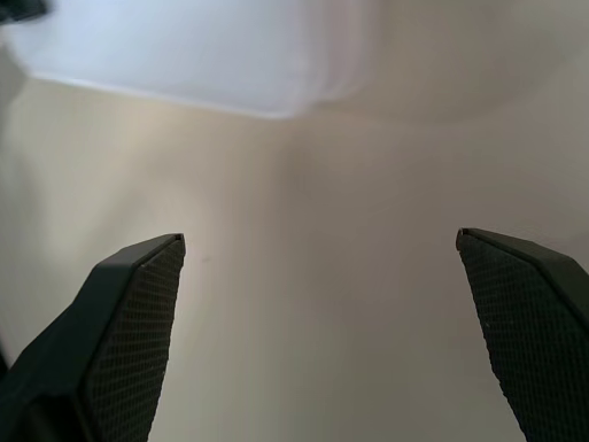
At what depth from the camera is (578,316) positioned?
0.065 metres

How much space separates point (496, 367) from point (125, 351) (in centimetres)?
6.7

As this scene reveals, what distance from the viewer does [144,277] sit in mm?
76

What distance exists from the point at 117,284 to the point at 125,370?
0.013 metres

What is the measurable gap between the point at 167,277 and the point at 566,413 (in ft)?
0.235

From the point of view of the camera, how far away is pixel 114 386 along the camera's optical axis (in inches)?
2.48

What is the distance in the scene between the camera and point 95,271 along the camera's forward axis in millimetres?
74

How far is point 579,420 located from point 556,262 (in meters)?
0.024

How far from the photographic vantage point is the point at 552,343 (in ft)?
0.227

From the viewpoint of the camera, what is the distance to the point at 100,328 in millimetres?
62

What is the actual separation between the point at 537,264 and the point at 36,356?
76 mm

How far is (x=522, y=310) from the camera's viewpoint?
0.077m

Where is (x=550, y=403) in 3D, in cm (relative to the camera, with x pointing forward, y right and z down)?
(7.0, 3.9, 2.8)

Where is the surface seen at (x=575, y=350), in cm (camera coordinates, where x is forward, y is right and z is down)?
(6.4, 4.0, 1.8)

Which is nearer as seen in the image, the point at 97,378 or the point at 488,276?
the point at 97,378

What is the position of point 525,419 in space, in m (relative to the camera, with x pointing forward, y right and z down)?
(0.077, 0.039, 0.033)

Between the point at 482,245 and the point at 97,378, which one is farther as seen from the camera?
the point at 482,245

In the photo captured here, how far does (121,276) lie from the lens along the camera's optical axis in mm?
72

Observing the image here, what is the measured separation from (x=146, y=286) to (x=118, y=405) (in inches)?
0.77

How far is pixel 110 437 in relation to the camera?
2.44 inches
